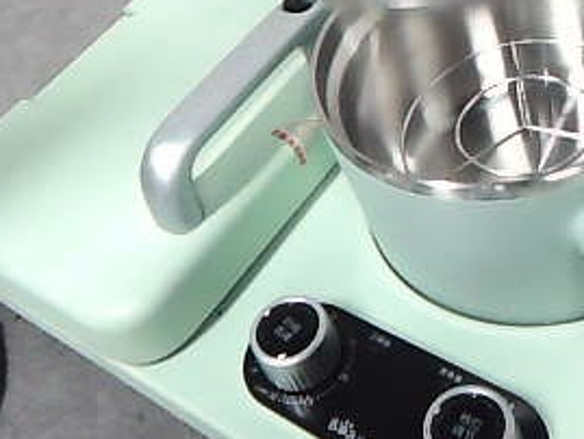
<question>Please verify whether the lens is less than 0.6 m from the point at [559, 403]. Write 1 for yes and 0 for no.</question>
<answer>1</answer>
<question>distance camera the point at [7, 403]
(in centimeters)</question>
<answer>Maybe 52.0 cm.</answer>
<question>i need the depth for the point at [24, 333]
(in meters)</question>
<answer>It's roughly 0.546 m from the lens.</answer>
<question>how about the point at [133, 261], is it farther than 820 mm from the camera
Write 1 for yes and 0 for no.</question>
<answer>0</answer>
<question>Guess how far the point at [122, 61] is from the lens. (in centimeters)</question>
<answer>About 52.1 cm.</answer>
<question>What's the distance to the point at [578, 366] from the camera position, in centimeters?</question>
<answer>Maybe 36.9 cm.</answer>
